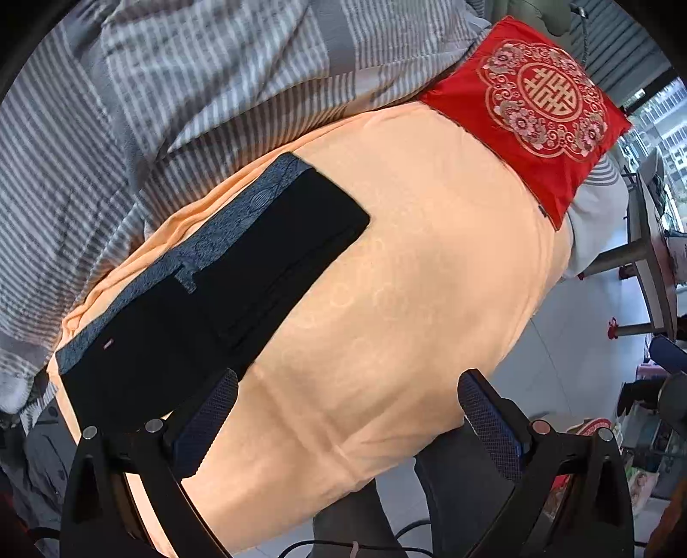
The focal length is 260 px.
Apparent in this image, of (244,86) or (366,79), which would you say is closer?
(244,86)

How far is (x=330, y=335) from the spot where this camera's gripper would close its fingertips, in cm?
17.3

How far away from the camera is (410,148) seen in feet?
1.312

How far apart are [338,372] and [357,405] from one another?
44 mm

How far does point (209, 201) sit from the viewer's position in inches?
14.15

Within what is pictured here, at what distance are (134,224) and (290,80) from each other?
29.9cm

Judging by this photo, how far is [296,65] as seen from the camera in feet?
0.836

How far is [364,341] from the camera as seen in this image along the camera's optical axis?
11.95 inches

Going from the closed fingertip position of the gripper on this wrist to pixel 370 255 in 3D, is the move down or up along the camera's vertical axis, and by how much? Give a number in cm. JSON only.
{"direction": "up", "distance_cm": 8.1}

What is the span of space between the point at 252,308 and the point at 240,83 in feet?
0.947

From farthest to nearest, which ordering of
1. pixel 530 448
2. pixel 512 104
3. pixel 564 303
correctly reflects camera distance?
pixel 564 303, pixel 512 104, pixel 530 448

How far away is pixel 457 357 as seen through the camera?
31.7 centimetres

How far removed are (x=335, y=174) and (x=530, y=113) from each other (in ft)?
1.318

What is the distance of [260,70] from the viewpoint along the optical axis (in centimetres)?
23.3

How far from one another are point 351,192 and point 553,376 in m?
1.348

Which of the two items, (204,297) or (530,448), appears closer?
(530,448)

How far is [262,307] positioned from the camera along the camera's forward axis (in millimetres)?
308

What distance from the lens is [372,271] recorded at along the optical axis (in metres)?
0.328

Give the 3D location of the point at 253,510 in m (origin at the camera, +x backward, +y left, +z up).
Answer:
(-0.260, 0.126, -0.304)

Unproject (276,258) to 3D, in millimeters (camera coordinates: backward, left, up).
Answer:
(-315, 83, 40)

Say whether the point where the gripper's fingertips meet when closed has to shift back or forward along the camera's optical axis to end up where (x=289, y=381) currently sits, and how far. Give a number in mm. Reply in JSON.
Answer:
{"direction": "forward", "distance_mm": 156}

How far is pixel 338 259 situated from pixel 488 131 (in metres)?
0.419

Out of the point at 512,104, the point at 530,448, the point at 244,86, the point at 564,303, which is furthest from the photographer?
the point at 564,303

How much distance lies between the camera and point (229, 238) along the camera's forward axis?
0.320m

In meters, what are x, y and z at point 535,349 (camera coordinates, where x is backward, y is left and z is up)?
(-1.012, -0.909, -0.276)

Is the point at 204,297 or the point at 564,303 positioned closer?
the point at 204,297

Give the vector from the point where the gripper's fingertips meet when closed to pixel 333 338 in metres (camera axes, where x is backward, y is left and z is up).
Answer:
(-0.171, 0.012, -0.018)
